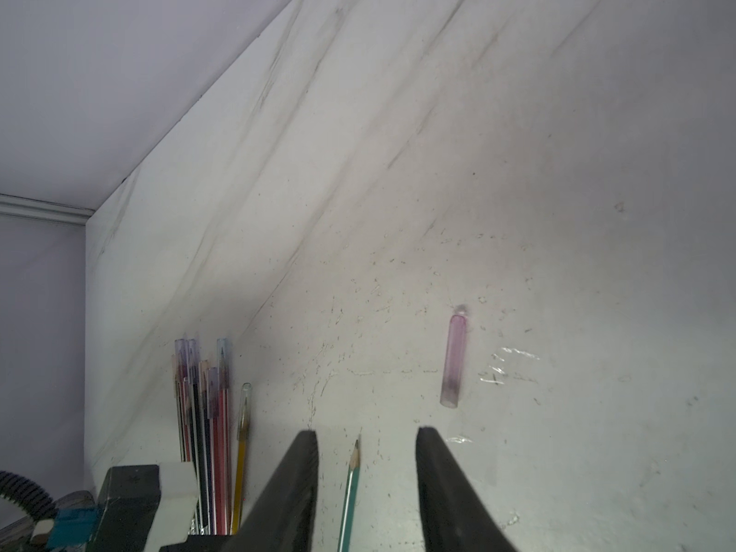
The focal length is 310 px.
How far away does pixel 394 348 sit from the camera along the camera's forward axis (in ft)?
0.67

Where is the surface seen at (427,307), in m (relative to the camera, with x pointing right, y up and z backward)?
(0.037, -0.018, -0.193)

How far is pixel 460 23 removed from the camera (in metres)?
0.19

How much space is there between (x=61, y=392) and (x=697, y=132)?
90.9 cm

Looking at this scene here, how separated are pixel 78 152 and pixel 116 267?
18.0 centimetres

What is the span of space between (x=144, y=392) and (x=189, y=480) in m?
0.33

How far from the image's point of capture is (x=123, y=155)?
20.27 inches

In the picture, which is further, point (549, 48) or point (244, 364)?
point (244, 364)

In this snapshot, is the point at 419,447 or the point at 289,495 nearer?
the point at 289,495

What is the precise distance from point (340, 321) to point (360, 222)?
70 millimetres

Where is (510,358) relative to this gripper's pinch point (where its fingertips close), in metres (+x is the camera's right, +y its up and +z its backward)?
(0.076, 0.008, -0.069)

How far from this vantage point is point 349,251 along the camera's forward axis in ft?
0.76

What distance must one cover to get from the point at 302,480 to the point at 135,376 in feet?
1.67

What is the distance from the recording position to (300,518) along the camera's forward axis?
7.5cm

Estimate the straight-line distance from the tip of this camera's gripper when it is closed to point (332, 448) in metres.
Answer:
0.15

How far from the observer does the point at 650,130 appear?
13.7cm

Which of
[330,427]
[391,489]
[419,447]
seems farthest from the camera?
[330,427]

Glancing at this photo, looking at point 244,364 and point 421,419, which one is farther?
point 244,364

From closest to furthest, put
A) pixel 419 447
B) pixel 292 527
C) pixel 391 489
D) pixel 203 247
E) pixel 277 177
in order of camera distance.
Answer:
pixel 292 527 → pixel 419 447 → pixel 391 489 → pixel 277 177 → pixel 203 247

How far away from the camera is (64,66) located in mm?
348

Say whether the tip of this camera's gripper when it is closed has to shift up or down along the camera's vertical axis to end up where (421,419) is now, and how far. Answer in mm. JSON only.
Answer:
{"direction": "down", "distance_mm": 34}

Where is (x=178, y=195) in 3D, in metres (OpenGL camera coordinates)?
(-0.250, 0.098, -0.400)

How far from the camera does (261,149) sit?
299mm

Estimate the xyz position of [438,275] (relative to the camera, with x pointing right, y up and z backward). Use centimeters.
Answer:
(4.3, 0.1, -19.0)

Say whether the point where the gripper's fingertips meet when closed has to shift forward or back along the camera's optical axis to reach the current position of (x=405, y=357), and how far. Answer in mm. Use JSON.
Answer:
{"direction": "forward", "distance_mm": 105}

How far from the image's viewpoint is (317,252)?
250mm

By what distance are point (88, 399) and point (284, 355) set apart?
57.4cm
